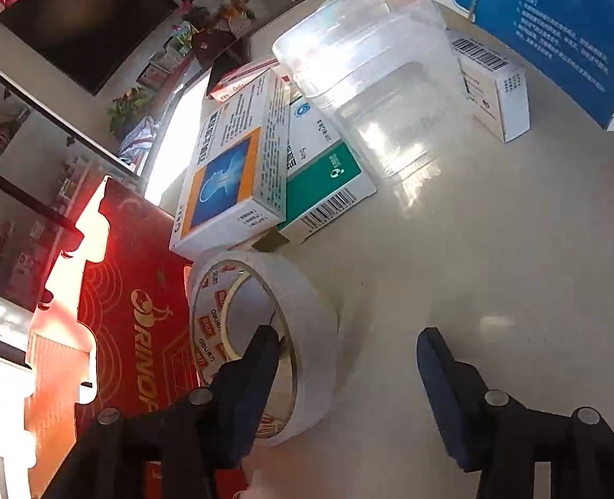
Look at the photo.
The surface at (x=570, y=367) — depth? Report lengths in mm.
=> 81 millimeters.
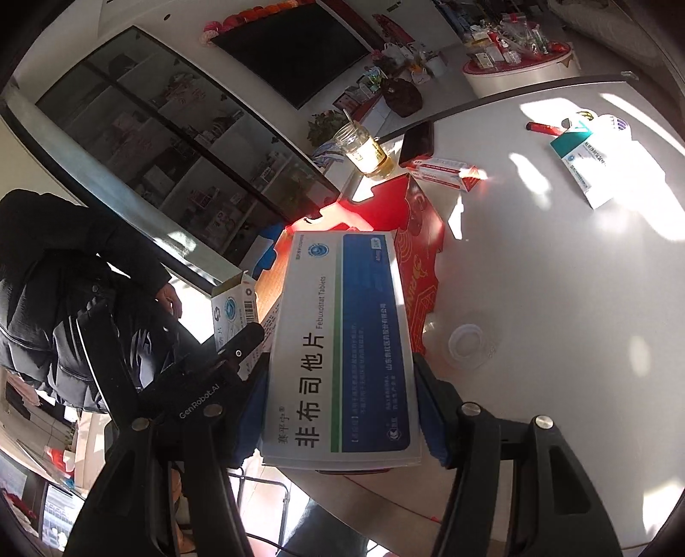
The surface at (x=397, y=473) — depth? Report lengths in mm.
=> 186 millimeters.
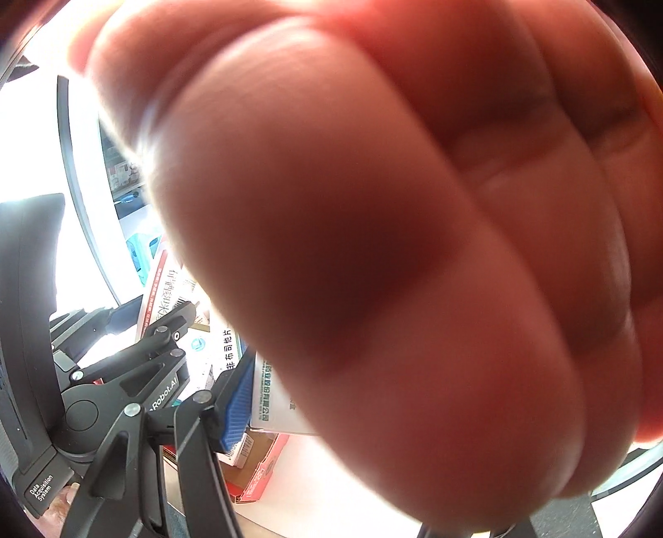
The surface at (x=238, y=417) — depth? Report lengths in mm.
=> 79 millimeters.
